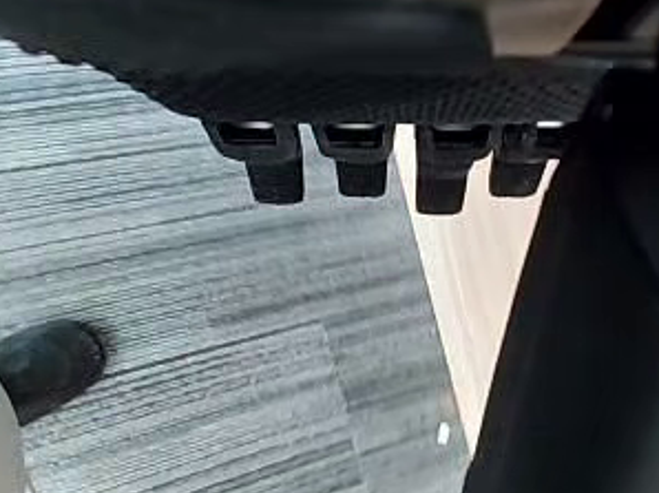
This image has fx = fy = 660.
camera depth of pixel 107,299 - 60.4 cm
pixel 144,348 depth - 60.6 cm
pixel 144,348 ↔ pixel 160,467 distance - 10.8 cm
